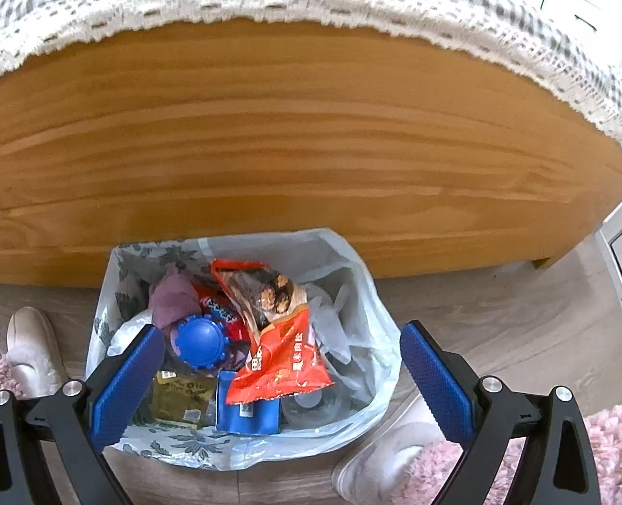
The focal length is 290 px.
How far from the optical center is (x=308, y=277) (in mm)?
320

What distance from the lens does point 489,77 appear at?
0.482 feet

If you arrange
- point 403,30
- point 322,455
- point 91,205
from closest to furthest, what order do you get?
point 403,30
point 91,205
point 322,455

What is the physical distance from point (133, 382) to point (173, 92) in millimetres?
153

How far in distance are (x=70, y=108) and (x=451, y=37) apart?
0.240m

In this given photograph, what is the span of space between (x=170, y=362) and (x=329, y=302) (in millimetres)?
171

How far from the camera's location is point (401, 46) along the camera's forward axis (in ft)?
0.431

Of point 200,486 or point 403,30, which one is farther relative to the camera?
point 200,486

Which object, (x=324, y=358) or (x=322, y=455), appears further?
(x=322, y=455)

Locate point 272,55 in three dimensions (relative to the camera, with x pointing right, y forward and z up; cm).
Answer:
(-1.9, 13.2, 10.6)

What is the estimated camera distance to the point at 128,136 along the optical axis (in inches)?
6.21

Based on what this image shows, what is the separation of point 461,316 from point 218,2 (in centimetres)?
55.3

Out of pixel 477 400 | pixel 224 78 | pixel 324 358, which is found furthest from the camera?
pixel 324 358

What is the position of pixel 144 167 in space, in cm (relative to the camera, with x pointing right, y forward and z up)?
(-12.2, 18.5, 6.2)

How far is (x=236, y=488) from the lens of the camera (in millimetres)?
302

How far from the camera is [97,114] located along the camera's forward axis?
5.36 inches

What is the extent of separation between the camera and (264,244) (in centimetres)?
28.0

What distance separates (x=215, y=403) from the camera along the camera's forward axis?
0.249 meters

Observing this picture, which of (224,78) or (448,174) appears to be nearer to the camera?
(224,78)

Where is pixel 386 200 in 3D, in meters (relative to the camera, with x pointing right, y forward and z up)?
(0.069, 0.260, 0.047)

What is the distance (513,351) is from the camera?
0.454 meters

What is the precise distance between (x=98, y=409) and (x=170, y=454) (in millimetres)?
176

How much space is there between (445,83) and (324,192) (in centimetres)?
13.0
